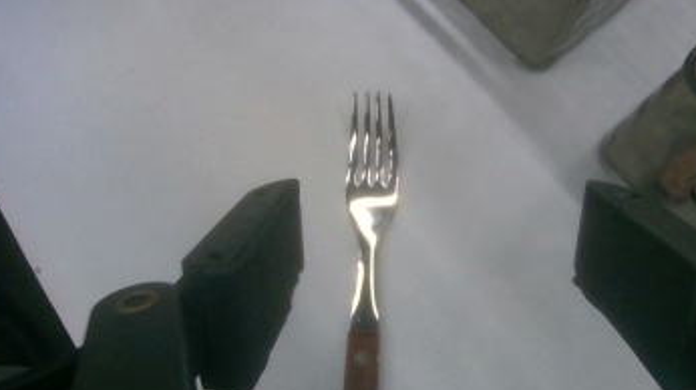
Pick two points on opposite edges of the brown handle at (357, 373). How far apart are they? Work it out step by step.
Actual size ~ 1.3 cm
Opposite edges: (344, 373), (377, 373)
Size in pixels = 377 - 344 = 33 px
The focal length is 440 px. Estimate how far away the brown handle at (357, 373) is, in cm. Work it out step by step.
Distance from the camera = focal length * actual size / size in pixels = 440 * 1.3 / 33 = 17.3 cm
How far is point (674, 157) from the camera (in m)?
0.164
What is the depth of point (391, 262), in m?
0.200
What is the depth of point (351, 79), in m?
0.223
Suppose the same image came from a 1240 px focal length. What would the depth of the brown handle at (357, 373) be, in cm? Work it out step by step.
Distance from the camera = focal length * actual size / size in pixels = 1240 * 1.3 / 33 = 48.8 cm
